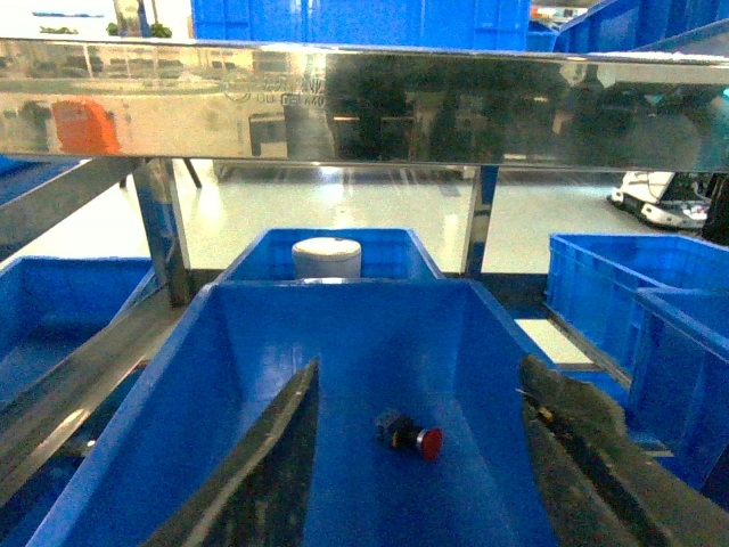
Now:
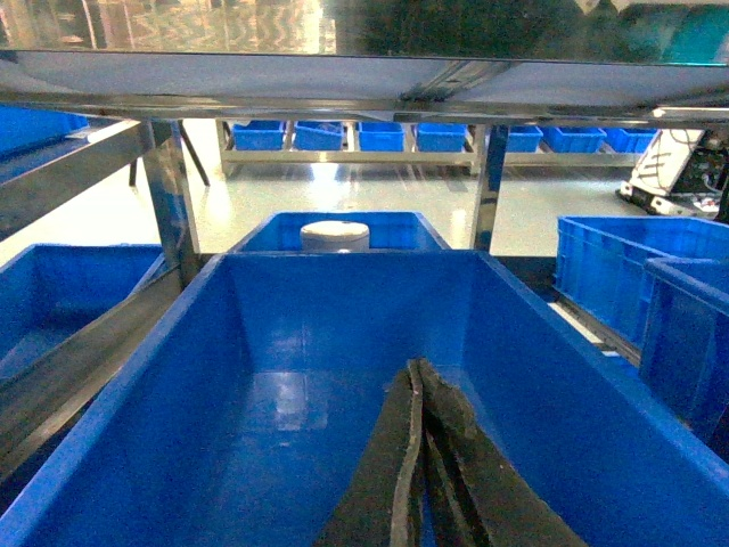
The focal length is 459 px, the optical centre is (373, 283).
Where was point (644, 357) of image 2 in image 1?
[634, 381]
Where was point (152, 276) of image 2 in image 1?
[142, 292]
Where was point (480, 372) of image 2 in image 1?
[470, 402]
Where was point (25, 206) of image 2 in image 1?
[12, 234]
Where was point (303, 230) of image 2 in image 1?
[295, 248]
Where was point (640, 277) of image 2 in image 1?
[630, 302]
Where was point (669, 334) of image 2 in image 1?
[658, 365]
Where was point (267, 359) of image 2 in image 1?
[256, 386]
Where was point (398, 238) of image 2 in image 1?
[390, 255]
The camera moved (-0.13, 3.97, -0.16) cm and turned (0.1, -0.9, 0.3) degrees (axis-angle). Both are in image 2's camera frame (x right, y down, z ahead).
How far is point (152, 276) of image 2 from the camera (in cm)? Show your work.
Same point in image 1: (142, 292)
Lens distortion: small
Without the rotation = (142, 292) rotated by (-0.1, 0.9, -0.3) degrees = (151, 294)
Disparity in y = 294 - 276 = 18 px
Pixels from centre = 294 - 283 = 11 px
Depth = (focal length * move down - pixels from centre * move ahead) / disparity = (459 * 3.97 - 11 * (-0.16)) / 18 = (1822.23 - (-1.76)) / 18 = 1823.99 / 18 = 101.3 cm
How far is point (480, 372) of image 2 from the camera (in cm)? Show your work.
Same point in image 1: (470, 402)
Lens distortion: small
Without the rotation = (470, 402) rotated by (-0.1, 0.9, -0.3) degrees = (478, 403)
Disparity in y = 403 - 372 = 31 px
Pixels from centre = 403 - 283 = 120 px
Depth = (focal length * move down - pixels from centre * move ahead) / disparity = (459 * 3.97 - 120 * (-0.16)) / 31 = (1822.23 - (-19.2)) / 31 = 1841.43 / 31 = 59.4 cm
